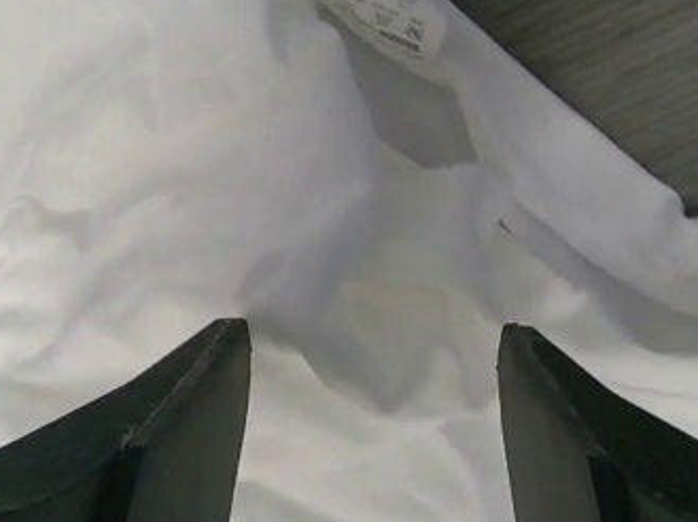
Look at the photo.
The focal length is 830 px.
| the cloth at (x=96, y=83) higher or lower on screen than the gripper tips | higher |
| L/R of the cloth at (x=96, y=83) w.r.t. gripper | left |
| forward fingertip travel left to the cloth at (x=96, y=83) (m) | 0.058 |
